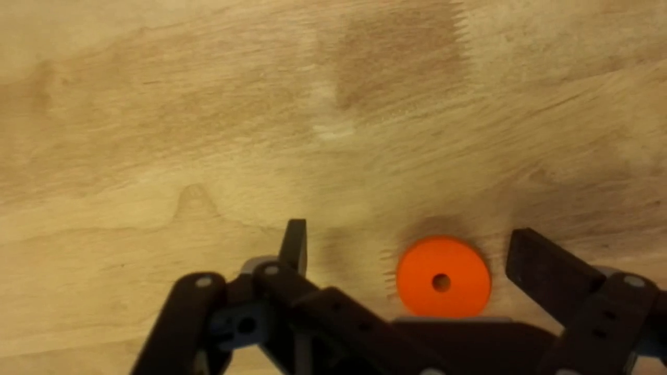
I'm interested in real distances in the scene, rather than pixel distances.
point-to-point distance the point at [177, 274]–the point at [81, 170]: 7.6 centimeters
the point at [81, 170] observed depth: 19.9 centimeters
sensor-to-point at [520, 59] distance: 15.4 centimeters
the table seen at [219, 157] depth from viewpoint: 18.2 centimeters
